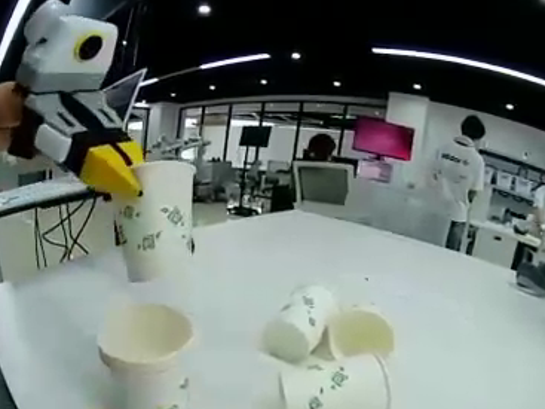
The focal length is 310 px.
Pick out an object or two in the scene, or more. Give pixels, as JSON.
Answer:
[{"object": "upright cup", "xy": [149, 360]}]

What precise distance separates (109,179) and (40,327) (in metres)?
0.288

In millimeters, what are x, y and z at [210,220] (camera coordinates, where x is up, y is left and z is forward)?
(-196, 810, 4032)

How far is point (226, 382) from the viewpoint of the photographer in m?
0.273

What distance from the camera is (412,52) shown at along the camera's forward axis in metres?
3.170

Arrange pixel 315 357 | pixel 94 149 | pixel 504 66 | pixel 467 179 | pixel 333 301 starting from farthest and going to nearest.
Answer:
pixel 504 66 → pixel 467 179 → pixel 333 301 → pixel 315 357 → pixel 94 149

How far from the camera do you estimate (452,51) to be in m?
2.950

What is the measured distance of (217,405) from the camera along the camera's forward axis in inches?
9.43

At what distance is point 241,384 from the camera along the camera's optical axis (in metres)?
0.274

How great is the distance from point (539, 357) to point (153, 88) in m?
6.377

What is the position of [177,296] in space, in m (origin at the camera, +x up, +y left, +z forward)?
(-0.137, 0.150, 0.455)

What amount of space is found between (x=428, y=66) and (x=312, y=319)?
4717mm

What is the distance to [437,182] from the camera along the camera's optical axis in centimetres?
216.5

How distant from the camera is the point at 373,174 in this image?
299.6 cm

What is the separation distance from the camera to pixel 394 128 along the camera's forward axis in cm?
288.1

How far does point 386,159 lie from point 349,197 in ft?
6.719

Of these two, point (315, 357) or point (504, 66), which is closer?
point (315, 357)

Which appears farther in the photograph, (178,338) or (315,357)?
(315,357)
